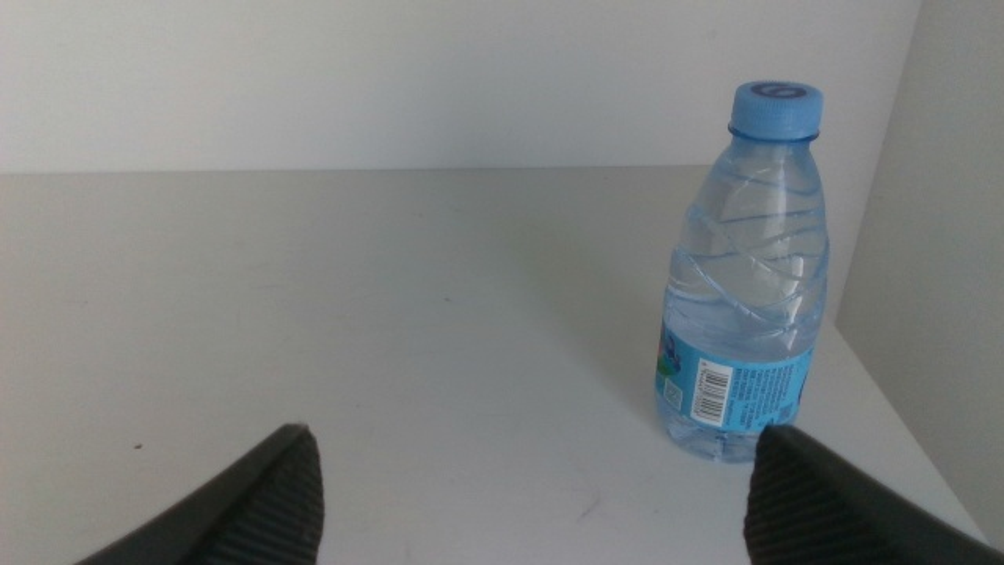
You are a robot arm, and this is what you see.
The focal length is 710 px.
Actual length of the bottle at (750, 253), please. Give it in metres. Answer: About 0.163 m
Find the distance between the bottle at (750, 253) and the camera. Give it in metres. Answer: About 0.270 m
